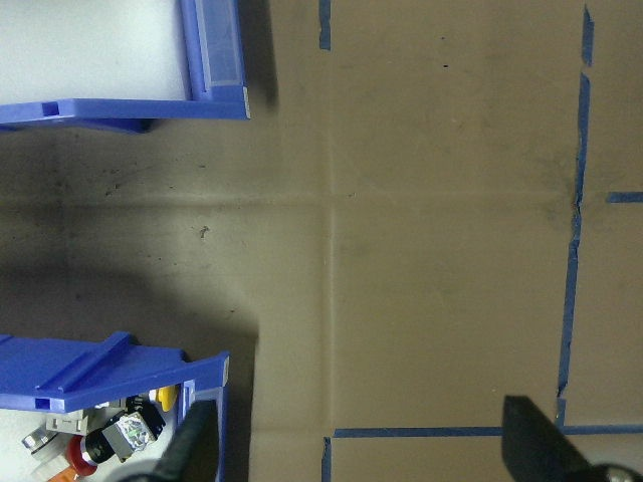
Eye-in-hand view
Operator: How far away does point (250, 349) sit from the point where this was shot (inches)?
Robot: approximately 18.0 inches
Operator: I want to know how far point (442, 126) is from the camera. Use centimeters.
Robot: approximately 42.1 centimeters
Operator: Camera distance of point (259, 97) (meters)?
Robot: approximately 0.416 meters
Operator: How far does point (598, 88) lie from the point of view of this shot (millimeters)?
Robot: approximately 416 millimeters
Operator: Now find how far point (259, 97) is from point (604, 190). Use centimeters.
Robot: approximately 32.8 centimeters
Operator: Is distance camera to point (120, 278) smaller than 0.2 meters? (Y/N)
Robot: N
